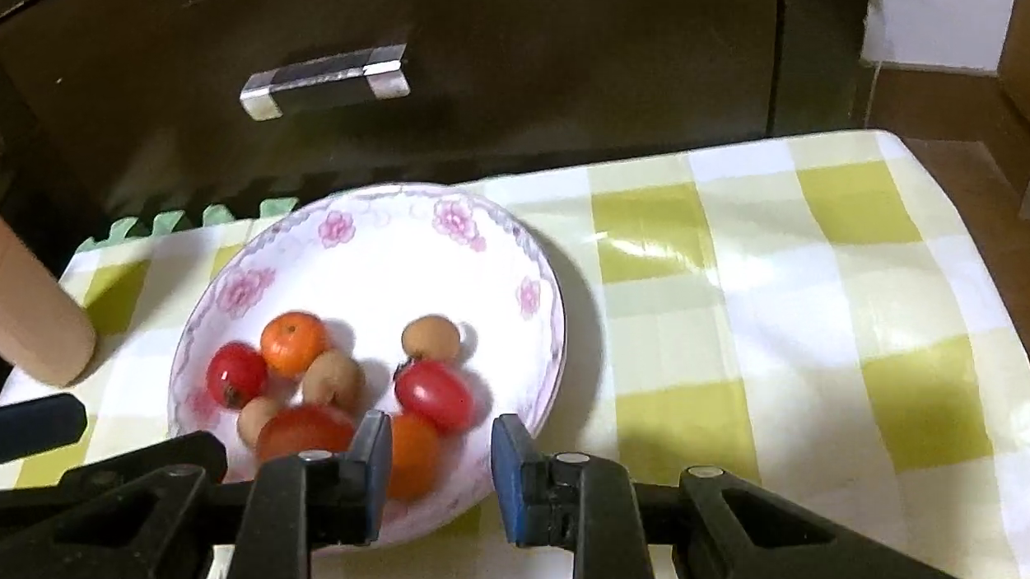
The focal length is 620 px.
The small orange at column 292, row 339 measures 1.2 in across.
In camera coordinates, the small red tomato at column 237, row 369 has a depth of 10.4 in.
